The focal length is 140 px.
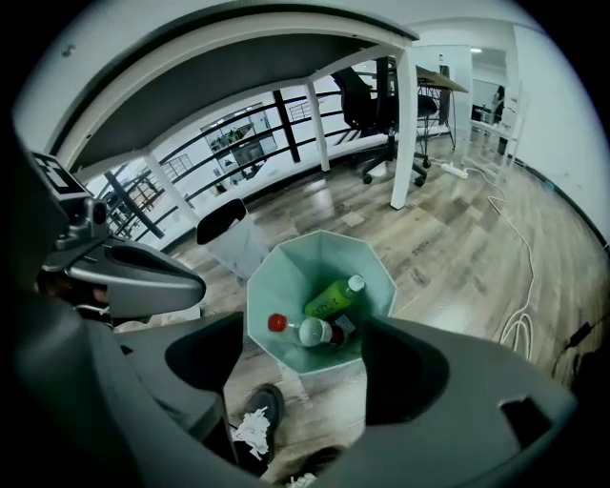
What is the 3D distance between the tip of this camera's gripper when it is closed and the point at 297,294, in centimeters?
27.2

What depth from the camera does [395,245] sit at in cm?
52.1

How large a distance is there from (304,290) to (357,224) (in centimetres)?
42.7

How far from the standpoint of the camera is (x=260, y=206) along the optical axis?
0.993 metres

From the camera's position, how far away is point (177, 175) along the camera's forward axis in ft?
2.680

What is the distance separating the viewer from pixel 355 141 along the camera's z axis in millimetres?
1246

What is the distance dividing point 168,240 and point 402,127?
1655mm

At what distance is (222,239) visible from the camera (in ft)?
1.377

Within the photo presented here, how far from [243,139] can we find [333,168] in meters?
0.740

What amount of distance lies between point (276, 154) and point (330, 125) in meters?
0.544

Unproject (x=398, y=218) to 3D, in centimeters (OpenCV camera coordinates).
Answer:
(45.4, -12.1, 60.2)

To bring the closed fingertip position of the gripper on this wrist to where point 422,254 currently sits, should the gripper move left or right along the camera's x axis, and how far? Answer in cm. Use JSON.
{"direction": "right", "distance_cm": 46.6}

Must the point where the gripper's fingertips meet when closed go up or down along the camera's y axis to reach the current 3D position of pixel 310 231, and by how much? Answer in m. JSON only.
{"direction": "up", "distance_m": 0.118}

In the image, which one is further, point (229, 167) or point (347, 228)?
point (229, 167)

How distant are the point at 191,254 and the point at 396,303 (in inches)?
44.75

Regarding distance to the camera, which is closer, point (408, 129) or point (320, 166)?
point (408, 129)

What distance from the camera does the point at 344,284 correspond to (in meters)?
0.299

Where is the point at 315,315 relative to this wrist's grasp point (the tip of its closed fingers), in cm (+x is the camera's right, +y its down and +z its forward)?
(4.0, 13.6, 25.2)

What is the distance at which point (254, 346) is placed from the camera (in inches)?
15.99

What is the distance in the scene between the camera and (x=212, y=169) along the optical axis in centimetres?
91.3

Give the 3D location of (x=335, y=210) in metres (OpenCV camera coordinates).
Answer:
(0.176, -0.185, 0.755)

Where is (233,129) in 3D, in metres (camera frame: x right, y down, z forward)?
(-0.477, -0.807, 0.796)

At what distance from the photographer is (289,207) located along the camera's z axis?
2.899 feet

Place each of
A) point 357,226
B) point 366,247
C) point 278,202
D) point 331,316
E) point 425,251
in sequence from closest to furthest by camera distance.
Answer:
1. point 366,247
2. point 331,316
3. point 425,251
4. point 357,226
5. point 278,202

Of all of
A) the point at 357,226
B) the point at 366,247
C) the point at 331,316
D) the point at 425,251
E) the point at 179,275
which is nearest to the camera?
the point at 179,275

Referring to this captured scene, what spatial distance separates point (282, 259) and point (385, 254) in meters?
0.420

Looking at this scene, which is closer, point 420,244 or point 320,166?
point 420,244
